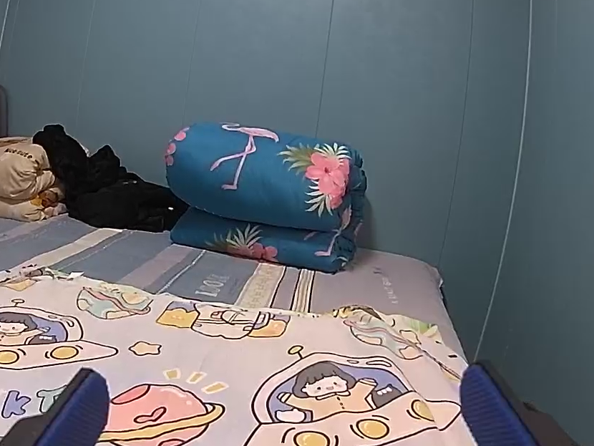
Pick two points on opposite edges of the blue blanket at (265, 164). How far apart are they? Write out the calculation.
Physical size ≈ 30.6 cm
Endpoints: (258, 222), (270, 130)
Size in pixels = √((270 − 258)² + (222 − 130)²) = 93 px
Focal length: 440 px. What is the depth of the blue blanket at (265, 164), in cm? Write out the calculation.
Distance from the camera = focal length × physical size ÷ size in pixels = 440 × 30.6 ÷ 93 = 144.8 cm
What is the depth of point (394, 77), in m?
1.673
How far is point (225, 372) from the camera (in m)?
0.678
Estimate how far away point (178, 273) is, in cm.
126.7
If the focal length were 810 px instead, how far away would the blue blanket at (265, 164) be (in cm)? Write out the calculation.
Distance from the camera = focal length × physical size ÷ size in pixels = 810 × 30.6 ÷ 93 = 266.5 cm
